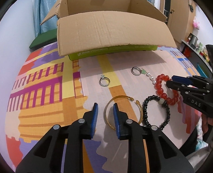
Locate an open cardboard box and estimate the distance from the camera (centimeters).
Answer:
(106, 30), 12.0 centimeters

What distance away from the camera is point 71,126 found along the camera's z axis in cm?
6.9

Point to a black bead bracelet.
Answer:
[144, 114]

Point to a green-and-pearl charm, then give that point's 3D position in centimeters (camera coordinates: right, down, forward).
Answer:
(135, 70), at (6.8, -3.6, 18.2)

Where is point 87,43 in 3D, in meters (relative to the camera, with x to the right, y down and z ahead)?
(-0.030, -0.067, 0.115)

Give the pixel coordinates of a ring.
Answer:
(104,81)

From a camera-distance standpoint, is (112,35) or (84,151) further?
(112,35)

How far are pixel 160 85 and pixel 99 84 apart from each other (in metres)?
0.13

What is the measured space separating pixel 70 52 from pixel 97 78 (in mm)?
75

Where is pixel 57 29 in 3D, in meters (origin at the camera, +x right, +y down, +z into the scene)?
(-0.087, -0.102, 0.103)

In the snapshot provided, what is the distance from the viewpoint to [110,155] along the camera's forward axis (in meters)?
0.09

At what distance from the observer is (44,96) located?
136 mm

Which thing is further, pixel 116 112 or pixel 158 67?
pixel 158 67

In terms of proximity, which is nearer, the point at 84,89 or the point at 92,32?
the point at 92,32

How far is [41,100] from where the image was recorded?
0.13m

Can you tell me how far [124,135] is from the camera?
60 mm

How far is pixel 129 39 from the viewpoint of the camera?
0.13 meters

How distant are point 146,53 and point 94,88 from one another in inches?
8.09

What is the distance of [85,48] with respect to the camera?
0.12 m

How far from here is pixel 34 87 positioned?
149 mm

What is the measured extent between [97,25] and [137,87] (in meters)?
0.14
